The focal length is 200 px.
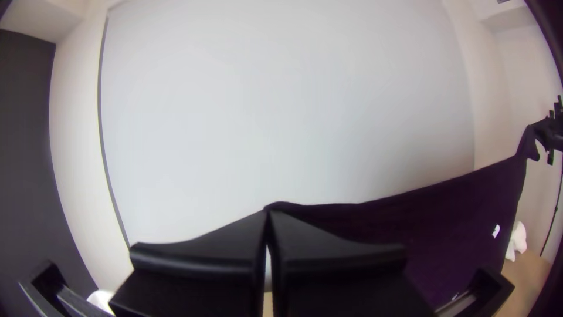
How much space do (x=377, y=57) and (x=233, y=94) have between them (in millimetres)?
467

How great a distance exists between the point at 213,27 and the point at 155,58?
0.217 metres

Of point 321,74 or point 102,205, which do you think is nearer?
point 321,74

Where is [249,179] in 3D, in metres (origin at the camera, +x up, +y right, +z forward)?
(-0.052, -0.052, 0.594)

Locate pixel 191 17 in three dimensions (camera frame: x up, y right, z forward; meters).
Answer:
(0.480, -0.251, 0.509)

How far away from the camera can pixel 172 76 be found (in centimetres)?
55.0

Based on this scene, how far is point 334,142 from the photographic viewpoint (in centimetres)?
56.1

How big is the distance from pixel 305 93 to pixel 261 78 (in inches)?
5.19

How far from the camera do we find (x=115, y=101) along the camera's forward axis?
1.839 ft

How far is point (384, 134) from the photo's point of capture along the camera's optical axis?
0.546 m

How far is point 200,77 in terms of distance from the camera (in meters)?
0.549

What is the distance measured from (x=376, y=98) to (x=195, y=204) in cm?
66.1

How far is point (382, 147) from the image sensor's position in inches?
21.82

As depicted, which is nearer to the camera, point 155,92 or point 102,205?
point 155,92

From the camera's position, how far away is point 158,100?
0.565m

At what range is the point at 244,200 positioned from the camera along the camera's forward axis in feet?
1.993

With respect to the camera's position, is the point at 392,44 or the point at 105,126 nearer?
the point at 392,44

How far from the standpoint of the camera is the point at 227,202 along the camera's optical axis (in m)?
0.611

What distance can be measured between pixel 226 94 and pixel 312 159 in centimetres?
31.2

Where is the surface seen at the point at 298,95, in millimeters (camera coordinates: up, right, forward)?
(186, 87, 543)

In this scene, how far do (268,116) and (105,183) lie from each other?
70.9cm
